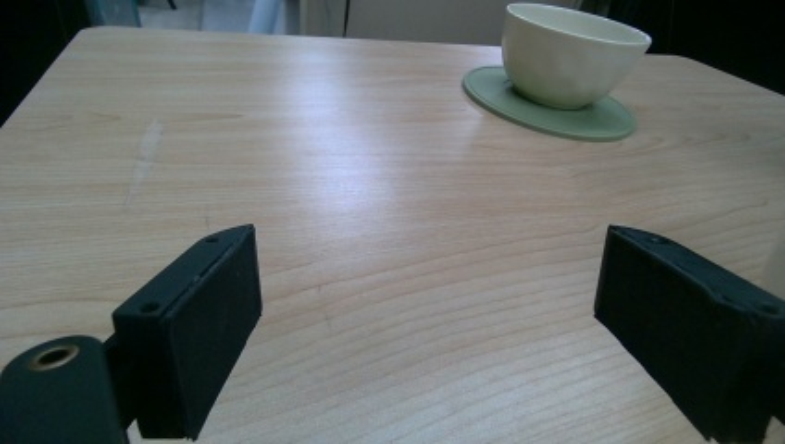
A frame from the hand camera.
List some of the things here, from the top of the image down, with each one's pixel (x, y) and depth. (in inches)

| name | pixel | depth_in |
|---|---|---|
| white bowl | [565, 58] | 12.1 |
| green saucer | [606, 119] | 13.9 |

